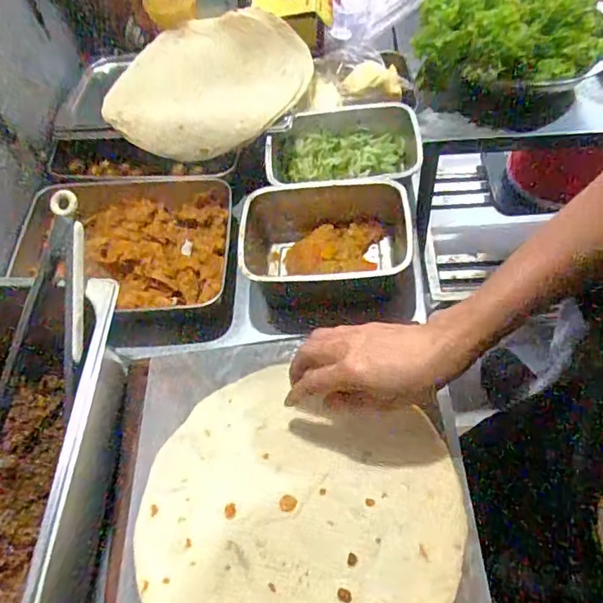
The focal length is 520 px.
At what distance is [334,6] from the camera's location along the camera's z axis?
0.821 metres

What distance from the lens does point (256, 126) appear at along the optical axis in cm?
66.9

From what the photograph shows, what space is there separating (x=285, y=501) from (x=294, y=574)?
0.187 feet

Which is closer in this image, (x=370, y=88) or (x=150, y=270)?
(x=150, y=270)

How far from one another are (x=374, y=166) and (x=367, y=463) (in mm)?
385

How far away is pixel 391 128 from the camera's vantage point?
681mm

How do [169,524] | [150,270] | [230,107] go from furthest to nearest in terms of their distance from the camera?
[230,107], [150,270], [169,524]

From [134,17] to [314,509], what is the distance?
2.489ft

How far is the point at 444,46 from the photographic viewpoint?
68.9cm

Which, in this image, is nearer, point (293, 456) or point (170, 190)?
point (293, 456)

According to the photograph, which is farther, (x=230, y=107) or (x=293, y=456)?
(x=230, y=107)

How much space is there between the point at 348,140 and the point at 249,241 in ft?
0.635

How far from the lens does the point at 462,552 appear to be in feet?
1.372

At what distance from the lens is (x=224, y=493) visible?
0.464 m

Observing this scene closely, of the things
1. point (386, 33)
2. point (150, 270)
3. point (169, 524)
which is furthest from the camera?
point (386, 33)

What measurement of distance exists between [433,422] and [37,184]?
1.778 ft

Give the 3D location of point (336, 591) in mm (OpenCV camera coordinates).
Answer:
(28, 231, 416)

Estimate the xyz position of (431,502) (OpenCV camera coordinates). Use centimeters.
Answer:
(11.0, 17.0, 43.8)

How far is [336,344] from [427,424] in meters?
0.120

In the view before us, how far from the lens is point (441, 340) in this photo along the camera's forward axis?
39.7 centimetres

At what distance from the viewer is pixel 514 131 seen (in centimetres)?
73.0

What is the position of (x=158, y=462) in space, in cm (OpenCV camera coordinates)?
(-13.2, 15.0, 48.6)

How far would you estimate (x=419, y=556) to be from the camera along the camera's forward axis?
16.56 inches
